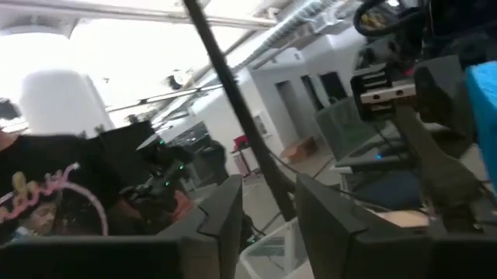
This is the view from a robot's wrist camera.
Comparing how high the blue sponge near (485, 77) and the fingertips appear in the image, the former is higher.
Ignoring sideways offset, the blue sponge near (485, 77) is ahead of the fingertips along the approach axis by 2.2 in.
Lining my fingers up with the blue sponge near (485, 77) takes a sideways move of 5.1 in to the right.
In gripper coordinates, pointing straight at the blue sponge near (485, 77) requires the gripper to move up.
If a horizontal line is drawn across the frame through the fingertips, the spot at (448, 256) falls below it.
